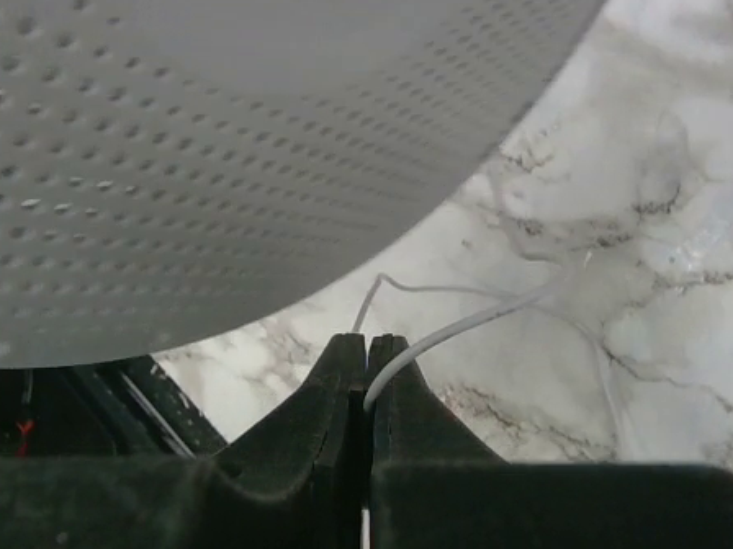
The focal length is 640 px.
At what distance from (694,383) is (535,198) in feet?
0.311

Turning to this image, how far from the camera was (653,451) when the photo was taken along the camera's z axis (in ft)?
0.762

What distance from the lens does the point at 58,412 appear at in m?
0.381

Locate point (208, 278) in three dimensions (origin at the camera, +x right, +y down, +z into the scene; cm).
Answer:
(-3.0, 0.1, 12.5)

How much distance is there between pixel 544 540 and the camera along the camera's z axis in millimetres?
31

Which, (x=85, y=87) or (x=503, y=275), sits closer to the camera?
(x=85, y=87)

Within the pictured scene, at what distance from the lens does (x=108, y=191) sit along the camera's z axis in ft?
0.325

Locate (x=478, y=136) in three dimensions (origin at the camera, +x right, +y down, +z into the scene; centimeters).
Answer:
(2.7, -3.3, 15.3)

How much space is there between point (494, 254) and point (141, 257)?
0.186 metres

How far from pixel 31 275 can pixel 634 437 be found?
0.698 ft

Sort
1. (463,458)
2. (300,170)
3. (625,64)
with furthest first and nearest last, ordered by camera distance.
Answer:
(625,64) → (300,170) → (463,458)

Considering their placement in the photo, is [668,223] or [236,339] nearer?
[668,223]

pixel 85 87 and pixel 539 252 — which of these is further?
pixel 539 252

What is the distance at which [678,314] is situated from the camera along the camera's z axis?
0.768 feet

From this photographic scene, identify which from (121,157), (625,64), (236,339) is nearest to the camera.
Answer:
(121,157)

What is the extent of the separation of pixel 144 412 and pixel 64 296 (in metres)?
0.280

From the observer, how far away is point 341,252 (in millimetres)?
148

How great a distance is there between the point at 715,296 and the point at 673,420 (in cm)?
4.8

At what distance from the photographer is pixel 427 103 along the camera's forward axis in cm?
12.9

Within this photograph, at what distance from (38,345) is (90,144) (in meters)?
0.035

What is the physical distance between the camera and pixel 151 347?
0.123m

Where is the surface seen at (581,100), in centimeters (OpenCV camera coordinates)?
(9.0, -7.3, 26.2)

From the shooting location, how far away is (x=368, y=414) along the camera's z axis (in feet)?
0.320
